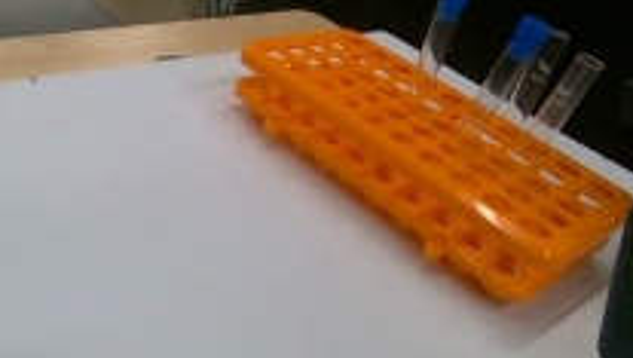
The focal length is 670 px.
How do pixel x=7, y=335 and pixel x=414, y=261 compare, which is closer to the camera? Reply in plain English. For pixel x=7, y=335 versus pixel x=414, y=261, closer to the camera is pixel x=7, y=335.
How do pixel x=340, y=258 and pixel x=594, y=29 compare, which is closer to the camera? Reply in plain English. For pixel x=340, y=258 versus pixel x=594, y=29, closer to the camera is pixel x=340, y=258.
How do pixel x=539, y=283 and pixel x=490, y=47 compare, which is closer to the camera? Reply in plain English. For pixel x=539, y=283 versus pixel x=490, y=47, closer to the camera is pixel x=539, y=283.
distance pixel x=414, y=261 and pixel x=481, y=26
I need it in inches. Reply in plain English. The actual distance between pixel x=414, y=261 and pixel x=481, y=26 is close to 39.7 in.
What's the camera depth reading for pixel x=481, y=26? I need it in inches. Reply in plain English. The camera is separated from pixel x=481, y=26 by 51.8 in.
how far is pixel x=490, y=47 from pixel x=340, y=258 in real life
I need it in inches. Reply in plain English. The distance of pixel x=340, y=258 from pixel x=490, y=47 is about 40.1 in.
